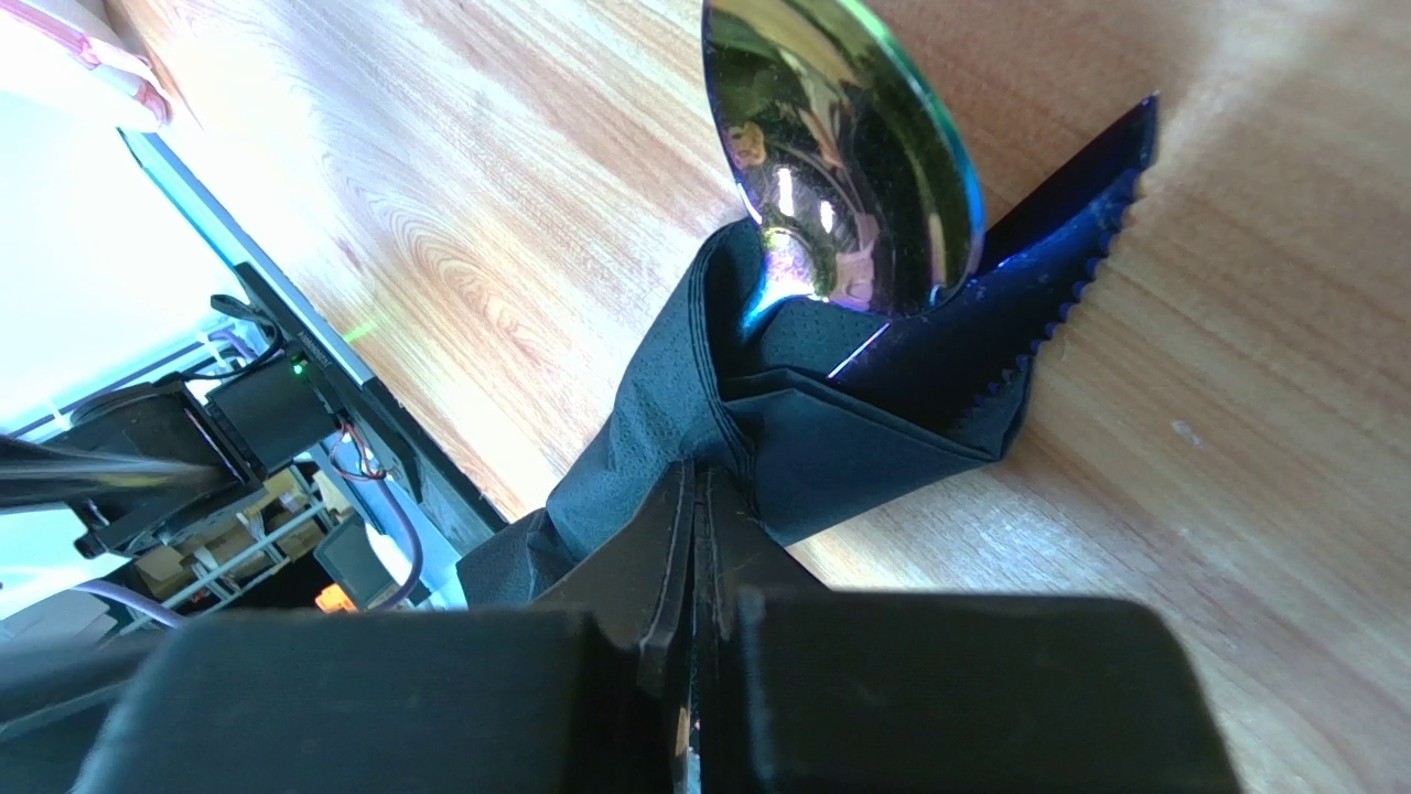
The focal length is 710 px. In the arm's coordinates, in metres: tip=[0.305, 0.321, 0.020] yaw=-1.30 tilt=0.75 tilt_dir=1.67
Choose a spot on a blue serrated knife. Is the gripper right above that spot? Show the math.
Blue serrated knife: at (1027, 281)
Going straight down, the gripper lands at: (726, 448)
Offset right in the image: about 0.050 m
Offset up in the image: about 0.070 m
Image right, in the arm's axes = (cos(yaw), sin(yaw)) = (cos(-1.30), sin(-1.30)) = (0.267, -0.964)
Image up, in the arm's axes = (-sin(yaw), cos(yaw)) = (0.964, 0.267)
Move = offset right * image right + offset up * image up = 0.050 * (0.267, -0.964) + 0.070 * (0.964, 0.267) = (0.081, -0.030) m
Target = tip + move = (0.305, 0.321) + (0.081, -0.030) = (0.386, 0.291) m
Length of the move = sqrt(0.081^2 + (-0.030)^2) = 0.086 m
Lined up (within 0.02 m)? 0.086 >= 0.02, so no
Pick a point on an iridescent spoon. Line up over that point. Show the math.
Iridescent spoon: at (844, 165)
Going straight down, the gripper lands at: (726, 448)
Offset right in the image: about 0.027 m
Offset up in the image: about 0.078 m
Image right, in the arm's axes = (cos(yaw), sin(yaw)) = (cos(-1.30), sin(-1.30)) = (0.267, -0.964)
Image up, in the arm's axes = (-sin(yaw), cos(yaw)) = (0.964, 0.267)
Move = offset right * image right + offset up * image up = 0.027 * (0.267, -0.964) + 0.078 * (0.964, 0.267) = (0.082, -0.005) m
Target = tip + move = (0.305, 0.321) + (0.082, -0.005) = (0.387, 0.316) m
Length of the move = sqrt(0.082^2 + (-0.005)^2) = 0.082 m
Lined up before the move (within 0.02 m)? 0.082 >= 0.02, so no
